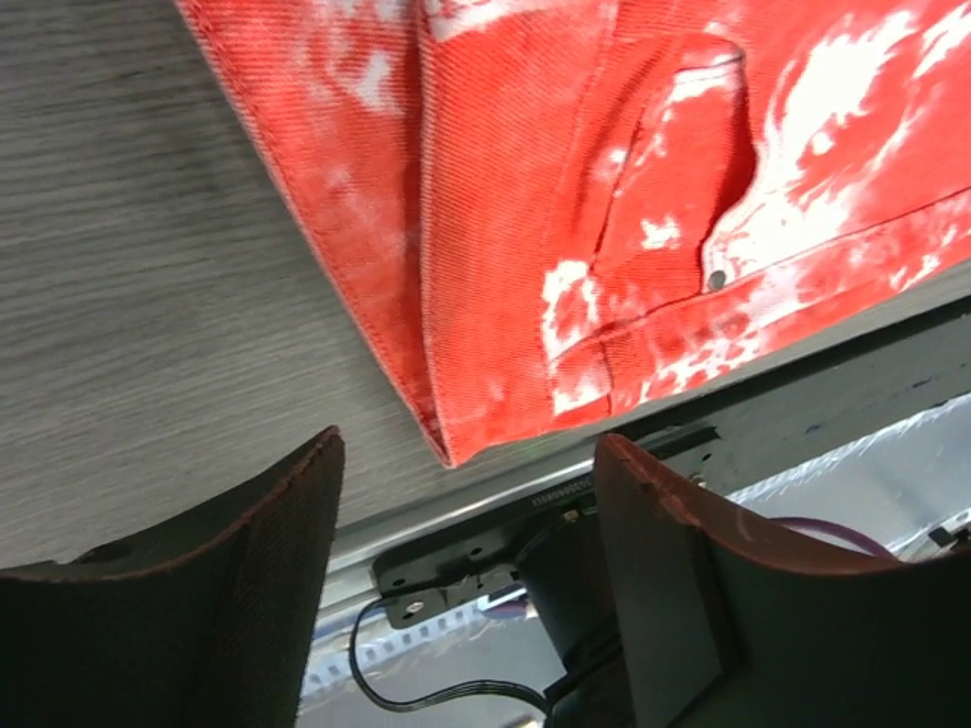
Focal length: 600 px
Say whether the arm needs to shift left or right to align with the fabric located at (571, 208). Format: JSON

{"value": "right"}

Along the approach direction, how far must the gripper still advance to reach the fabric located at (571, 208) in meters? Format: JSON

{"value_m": 0.054}

